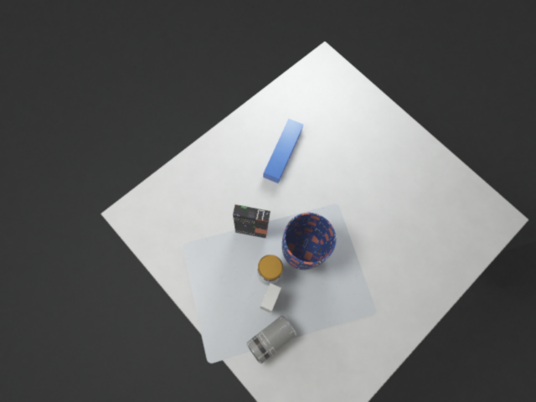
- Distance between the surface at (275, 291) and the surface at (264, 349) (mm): 150
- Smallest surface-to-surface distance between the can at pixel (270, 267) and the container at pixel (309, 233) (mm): 21
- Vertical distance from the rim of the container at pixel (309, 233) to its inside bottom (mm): 151
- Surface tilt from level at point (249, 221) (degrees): 89
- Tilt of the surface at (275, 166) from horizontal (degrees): 0
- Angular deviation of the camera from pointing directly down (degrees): 19
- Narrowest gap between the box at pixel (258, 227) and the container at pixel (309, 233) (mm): 45
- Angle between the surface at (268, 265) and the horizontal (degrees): 0
